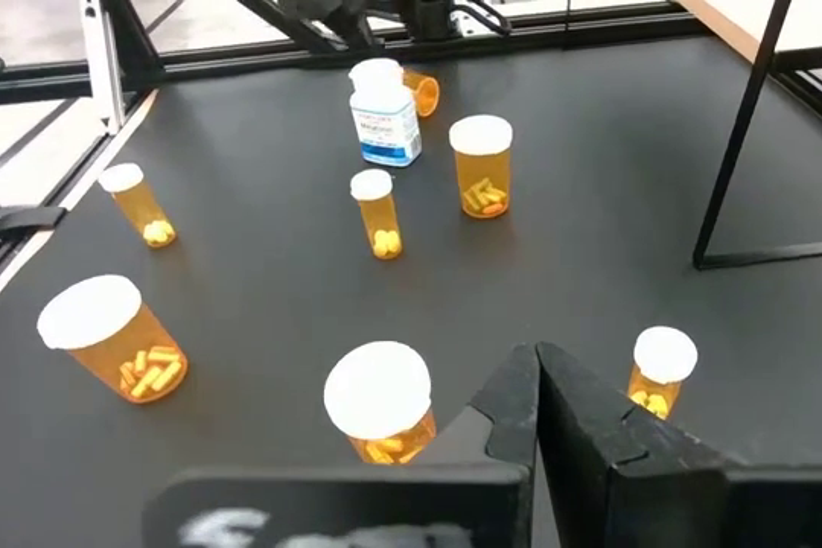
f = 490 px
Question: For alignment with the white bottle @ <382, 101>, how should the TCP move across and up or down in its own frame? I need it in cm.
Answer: 9.6 left / 4.9 up

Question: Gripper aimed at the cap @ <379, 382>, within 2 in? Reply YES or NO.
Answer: NO.

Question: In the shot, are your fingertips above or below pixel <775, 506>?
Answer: Above.

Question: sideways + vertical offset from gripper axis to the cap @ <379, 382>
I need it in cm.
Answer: 5.7 left / 6.4 down

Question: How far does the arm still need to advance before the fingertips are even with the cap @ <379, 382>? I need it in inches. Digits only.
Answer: 3.6

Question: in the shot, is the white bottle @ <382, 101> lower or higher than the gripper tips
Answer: Higher.

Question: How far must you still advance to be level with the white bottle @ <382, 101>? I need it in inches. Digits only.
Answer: 13.3

